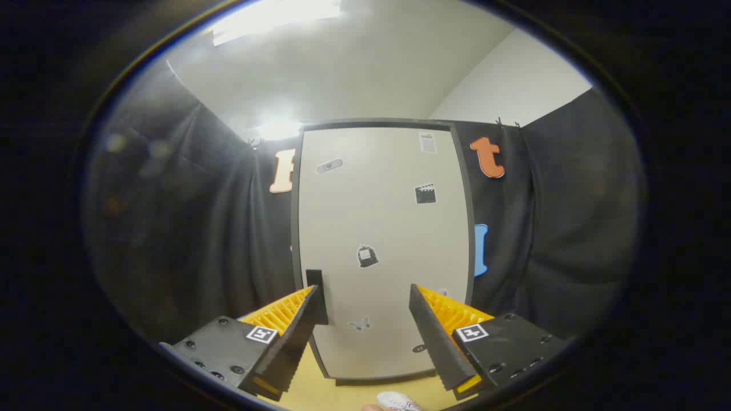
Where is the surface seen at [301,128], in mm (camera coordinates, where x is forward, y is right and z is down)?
(367, -158, -221)

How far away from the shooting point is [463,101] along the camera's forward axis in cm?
138.4

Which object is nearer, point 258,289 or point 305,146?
point 305,146

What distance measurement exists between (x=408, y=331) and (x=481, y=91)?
1.944 metres

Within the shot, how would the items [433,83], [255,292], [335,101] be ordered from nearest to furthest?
[255,292], [433,83], [335,101]

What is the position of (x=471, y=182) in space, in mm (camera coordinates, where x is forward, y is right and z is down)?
(849, 515, -176)

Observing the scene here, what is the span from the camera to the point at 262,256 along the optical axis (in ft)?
2.706

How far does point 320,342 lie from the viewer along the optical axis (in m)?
0.292

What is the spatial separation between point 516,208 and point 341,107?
2.164 metres

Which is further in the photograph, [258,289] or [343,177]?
[258,289]

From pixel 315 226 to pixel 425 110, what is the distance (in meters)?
2.402

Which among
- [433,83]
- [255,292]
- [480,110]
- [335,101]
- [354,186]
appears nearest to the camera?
[354,186]

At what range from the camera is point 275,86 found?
136.1 centimetres

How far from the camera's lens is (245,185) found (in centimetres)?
88.9

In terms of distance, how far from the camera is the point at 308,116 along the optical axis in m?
2.027

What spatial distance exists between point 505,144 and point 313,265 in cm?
119.1

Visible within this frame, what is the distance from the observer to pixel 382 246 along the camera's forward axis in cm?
32.8

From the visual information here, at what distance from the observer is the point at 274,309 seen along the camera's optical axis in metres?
0.093

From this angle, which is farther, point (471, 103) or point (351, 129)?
point (471, 103)

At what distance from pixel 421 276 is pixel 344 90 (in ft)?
7.047

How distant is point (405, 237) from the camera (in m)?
0.333

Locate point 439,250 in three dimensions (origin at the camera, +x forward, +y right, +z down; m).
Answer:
(0.332, 0.130, 0.082)

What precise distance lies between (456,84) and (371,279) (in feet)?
7.463
